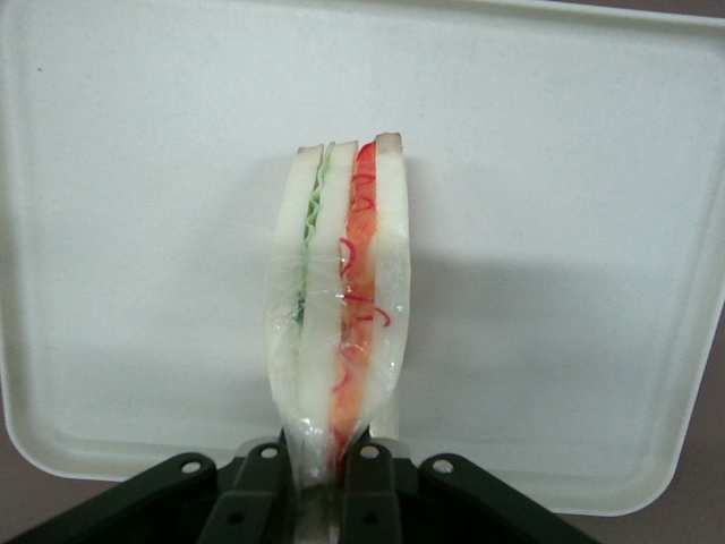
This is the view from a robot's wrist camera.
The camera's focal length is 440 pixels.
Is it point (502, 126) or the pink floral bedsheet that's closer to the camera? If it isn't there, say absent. absent
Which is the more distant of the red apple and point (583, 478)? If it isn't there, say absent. absent
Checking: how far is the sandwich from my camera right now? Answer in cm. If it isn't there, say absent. Roughly 13.9cm
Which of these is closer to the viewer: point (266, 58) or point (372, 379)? Point (372, 379)
